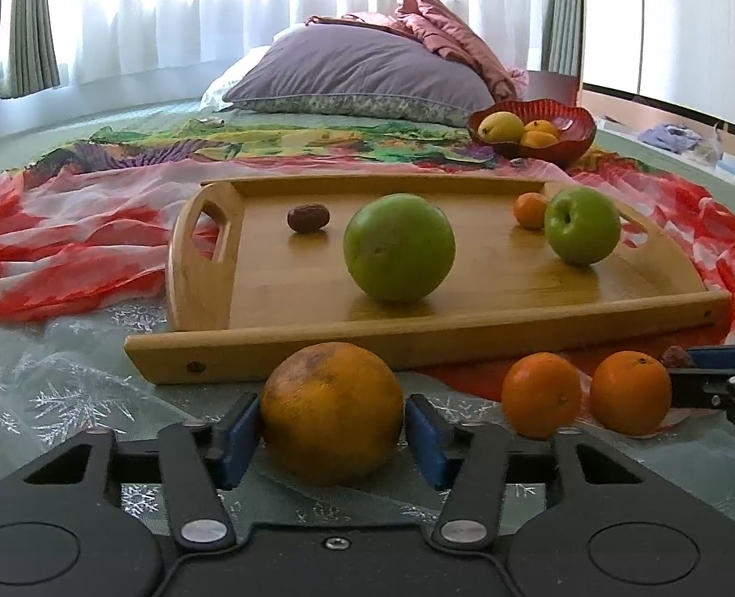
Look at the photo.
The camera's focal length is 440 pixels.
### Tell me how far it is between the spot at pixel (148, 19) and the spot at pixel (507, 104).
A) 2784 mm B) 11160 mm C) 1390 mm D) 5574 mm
C

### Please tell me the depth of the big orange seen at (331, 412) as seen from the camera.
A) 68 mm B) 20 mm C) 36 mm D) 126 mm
D

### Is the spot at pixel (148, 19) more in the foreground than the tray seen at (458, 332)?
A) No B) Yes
A

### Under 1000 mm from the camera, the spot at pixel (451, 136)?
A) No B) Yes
B

